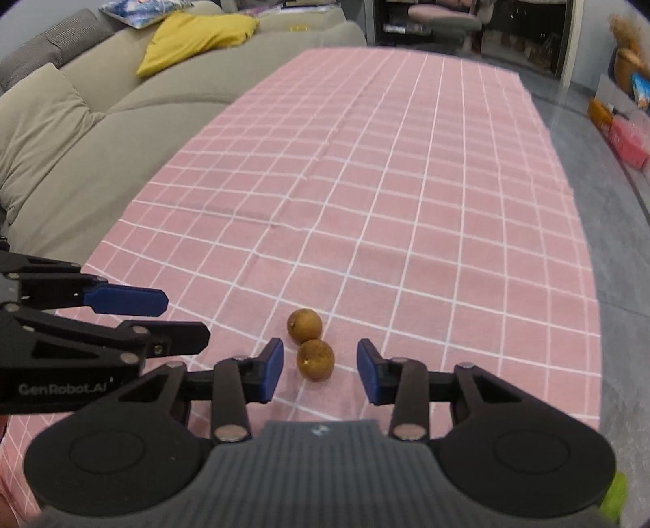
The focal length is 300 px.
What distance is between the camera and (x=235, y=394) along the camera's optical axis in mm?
73

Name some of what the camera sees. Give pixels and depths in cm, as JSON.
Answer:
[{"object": "pink checked tablecloth", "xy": [406, 202], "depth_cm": 29.7}, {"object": "beige sofa", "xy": [81, 142], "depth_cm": 57.9}, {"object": "yellow cushion", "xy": [195, 36], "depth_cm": 81.9}]

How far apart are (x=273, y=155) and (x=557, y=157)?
0.42 metres

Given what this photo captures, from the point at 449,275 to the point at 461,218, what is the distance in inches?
2.91

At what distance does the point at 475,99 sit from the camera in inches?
17.27

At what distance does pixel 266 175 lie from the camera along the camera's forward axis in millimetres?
350

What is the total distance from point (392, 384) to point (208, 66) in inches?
38.80

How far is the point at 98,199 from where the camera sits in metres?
0.40

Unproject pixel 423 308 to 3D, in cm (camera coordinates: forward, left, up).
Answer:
(23.0, -8.0, -2.8)

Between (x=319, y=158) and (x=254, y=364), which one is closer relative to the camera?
(x=254, y=364)

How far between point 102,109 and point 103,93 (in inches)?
2.79

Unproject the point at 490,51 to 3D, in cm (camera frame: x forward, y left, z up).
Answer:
(203.1, -165.6, 217.0)

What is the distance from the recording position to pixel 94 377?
0.249 feet

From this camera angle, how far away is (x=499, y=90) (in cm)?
46.9

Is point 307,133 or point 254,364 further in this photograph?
point 307,133

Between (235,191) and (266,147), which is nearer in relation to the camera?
(235,191)

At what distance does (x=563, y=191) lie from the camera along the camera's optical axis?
28.8cm

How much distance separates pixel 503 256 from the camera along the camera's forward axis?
0.25 m
